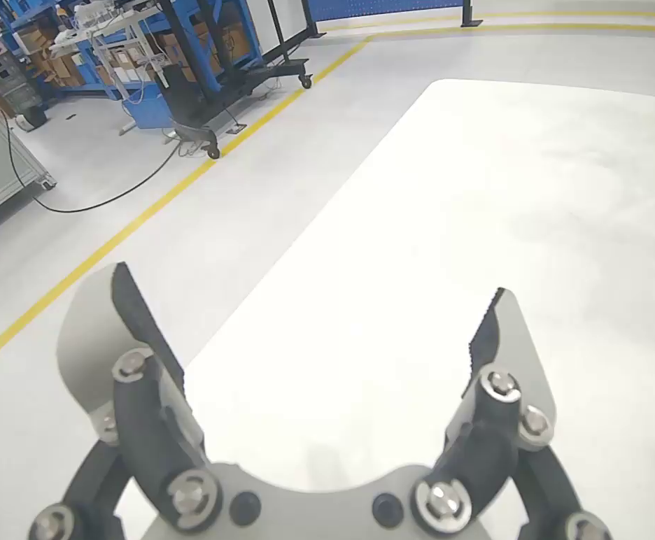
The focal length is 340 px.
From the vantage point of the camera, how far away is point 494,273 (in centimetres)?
35.2

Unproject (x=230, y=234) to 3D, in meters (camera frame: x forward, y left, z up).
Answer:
(1.497, 0.436, 0.158)

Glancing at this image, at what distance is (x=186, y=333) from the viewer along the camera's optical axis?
1.18 metres

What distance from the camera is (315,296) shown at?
0.38 metres

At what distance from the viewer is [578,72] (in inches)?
70.05

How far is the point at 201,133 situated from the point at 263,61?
114.5 cm

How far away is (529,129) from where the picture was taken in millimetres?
512

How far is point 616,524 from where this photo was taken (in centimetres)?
20.2

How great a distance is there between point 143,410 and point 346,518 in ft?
0.15

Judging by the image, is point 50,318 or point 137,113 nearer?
point 50,318

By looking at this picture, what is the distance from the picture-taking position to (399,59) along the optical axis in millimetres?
2446

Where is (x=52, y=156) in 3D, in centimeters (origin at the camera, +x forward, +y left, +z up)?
(293.3, 254.8, 105.5)

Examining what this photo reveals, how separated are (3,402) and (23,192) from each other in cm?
212.2

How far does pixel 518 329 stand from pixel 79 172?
316.8 centimetres

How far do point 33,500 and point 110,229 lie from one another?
1.32m

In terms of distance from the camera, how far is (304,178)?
65.60 inches

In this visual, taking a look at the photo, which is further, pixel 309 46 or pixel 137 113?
pixel 309 46

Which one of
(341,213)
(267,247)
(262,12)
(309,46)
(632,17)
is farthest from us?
(309,46)

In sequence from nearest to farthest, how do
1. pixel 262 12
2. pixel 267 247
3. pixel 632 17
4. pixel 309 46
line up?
pixel 267 247 < pixel 632 17 < pixel 262 12 < pixel 309 46

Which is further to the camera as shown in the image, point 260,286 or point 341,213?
point 341,213

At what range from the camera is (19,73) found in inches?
154.39

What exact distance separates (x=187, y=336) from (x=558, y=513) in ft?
4.08

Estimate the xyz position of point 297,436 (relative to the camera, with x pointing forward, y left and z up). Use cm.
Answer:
(27.7, 2.5, -14.0)
